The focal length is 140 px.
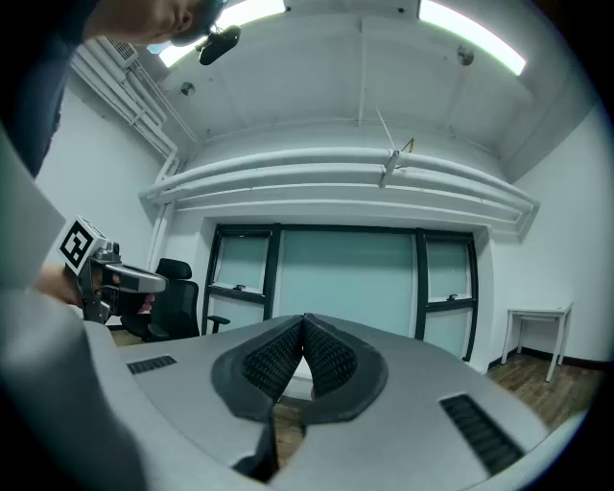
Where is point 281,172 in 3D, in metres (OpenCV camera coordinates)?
(-0.229, -0.639, 1.218)

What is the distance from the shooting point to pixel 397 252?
159.7 centimetres

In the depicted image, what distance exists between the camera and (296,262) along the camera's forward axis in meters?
1.740

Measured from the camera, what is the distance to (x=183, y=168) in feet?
6.268

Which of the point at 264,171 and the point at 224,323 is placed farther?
the point at 264,171

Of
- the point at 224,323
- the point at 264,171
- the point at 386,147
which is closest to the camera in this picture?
the point at 224,323

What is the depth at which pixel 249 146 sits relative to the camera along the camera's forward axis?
1.751 meters

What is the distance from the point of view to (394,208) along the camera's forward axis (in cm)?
137.3

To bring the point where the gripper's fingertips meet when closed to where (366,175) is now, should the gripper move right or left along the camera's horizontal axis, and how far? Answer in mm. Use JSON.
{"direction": "right", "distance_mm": 521}

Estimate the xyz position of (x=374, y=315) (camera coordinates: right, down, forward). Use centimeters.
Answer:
(76.8, 81.9, 146.5)

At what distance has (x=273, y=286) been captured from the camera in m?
1.641

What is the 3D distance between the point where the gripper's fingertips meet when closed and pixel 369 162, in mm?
1197

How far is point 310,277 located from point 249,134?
7.441 feet

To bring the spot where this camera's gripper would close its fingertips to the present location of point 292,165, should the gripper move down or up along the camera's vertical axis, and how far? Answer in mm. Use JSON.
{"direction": "up", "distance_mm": 761}

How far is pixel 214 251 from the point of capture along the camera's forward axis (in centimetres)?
185.2

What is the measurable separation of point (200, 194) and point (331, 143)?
1700 mm

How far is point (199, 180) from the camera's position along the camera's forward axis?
4.592ft

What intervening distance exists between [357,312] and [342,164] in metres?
1.530

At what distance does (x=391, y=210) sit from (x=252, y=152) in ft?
6.120

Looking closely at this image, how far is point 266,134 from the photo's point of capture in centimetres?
176.7

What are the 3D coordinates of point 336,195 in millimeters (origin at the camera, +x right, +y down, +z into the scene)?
(308, -508, 1473)

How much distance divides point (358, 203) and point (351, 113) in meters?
1.379

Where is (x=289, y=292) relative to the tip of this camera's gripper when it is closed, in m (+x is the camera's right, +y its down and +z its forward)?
(-0.204, 0.538, 1.554)

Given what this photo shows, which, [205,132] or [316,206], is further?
[205,132]

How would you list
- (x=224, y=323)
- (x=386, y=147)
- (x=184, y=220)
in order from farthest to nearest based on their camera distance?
1. (x=184, y=220)
2. (x=386, y=147)
3. (x=224, y=323)

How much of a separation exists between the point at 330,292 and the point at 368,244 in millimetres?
733

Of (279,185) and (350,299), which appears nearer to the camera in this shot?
(279,185)
